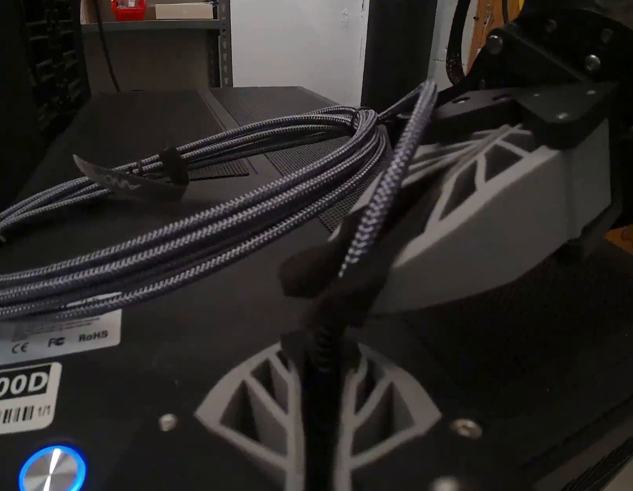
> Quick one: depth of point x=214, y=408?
80 mm
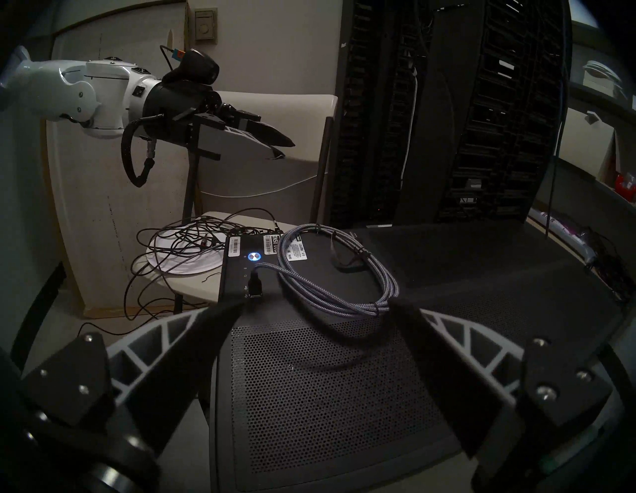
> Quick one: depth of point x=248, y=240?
371 mm
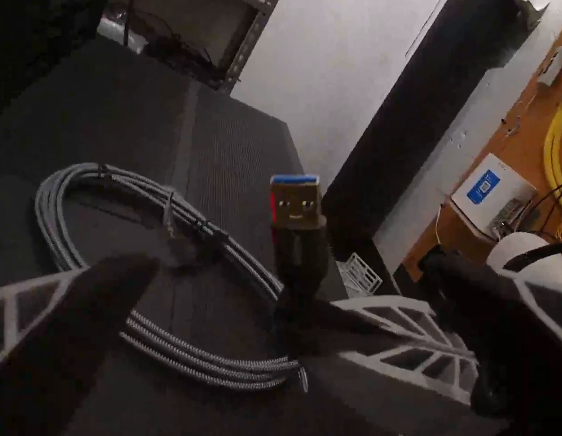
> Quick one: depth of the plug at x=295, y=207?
109 mm
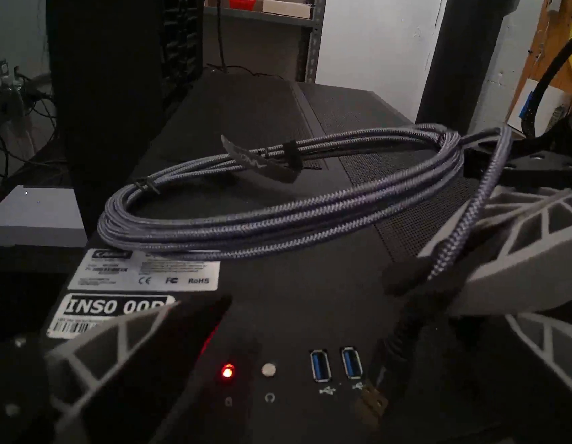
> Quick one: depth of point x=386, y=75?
1613 mm
